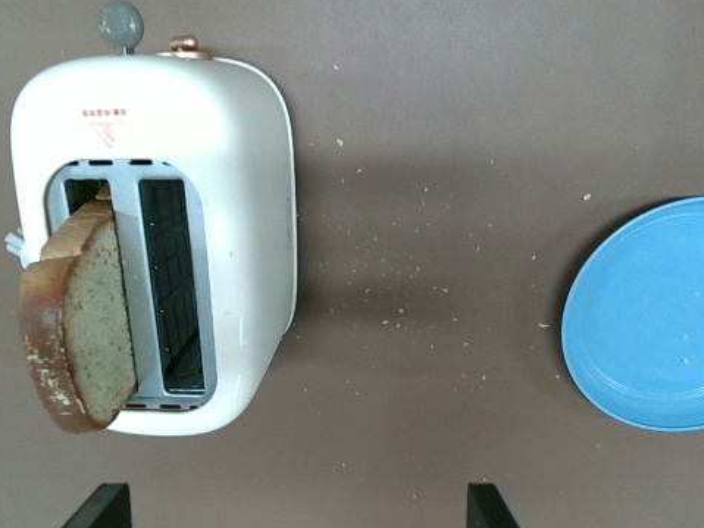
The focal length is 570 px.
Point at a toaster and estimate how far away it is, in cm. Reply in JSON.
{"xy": [180, 127], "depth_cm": 28.8}
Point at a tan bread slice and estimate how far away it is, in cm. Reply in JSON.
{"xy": [72, 299], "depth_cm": 26.1}
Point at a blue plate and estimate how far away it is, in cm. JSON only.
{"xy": [682, 324], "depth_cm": 46.3}
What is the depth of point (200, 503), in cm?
57.1
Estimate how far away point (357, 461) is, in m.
0.539
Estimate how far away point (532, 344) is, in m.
0.486
